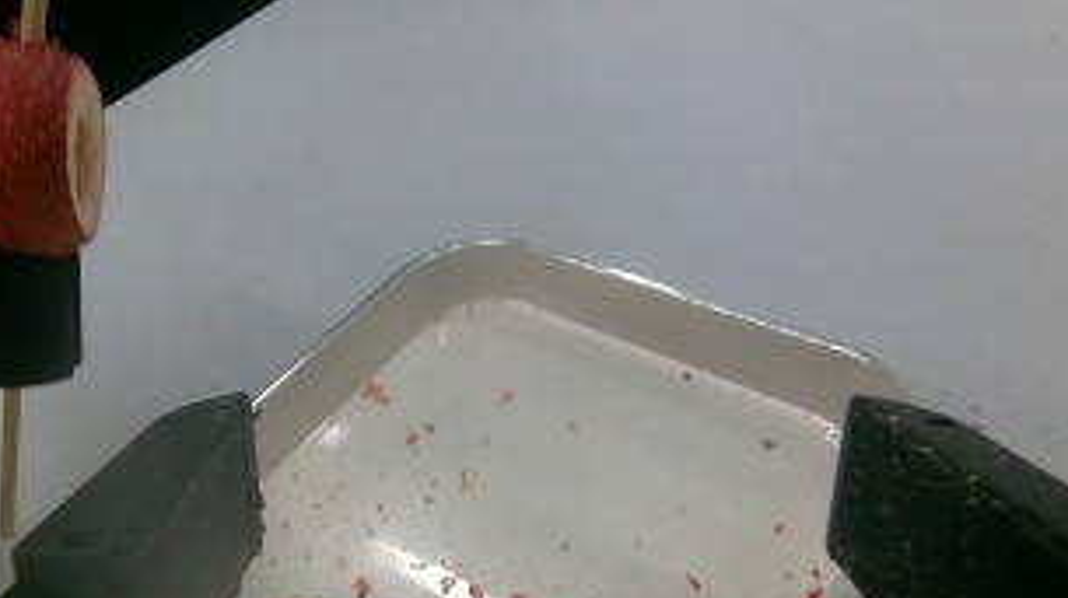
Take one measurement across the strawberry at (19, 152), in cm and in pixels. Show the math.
True size ≈ 2.9 cm
Opposite edges: (19, 43), (19, 250)
Size in the image = 250 - 43 = 207 px
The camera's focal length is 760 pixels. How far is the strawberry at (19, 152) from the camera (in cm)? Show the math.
Distance = focal length × true size / size in the image = 760 × 2.9 / 207 = 10.6 cm
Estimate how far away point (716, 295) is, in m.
0.218
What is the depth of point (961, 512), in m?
0.072
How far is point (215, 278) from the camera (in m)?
0.292
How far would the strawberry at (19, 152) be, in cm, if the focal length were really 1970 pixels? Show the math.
Distance = focal length × true size / size in the image = 1970 × 2.9 / 207 = 27.6 cm
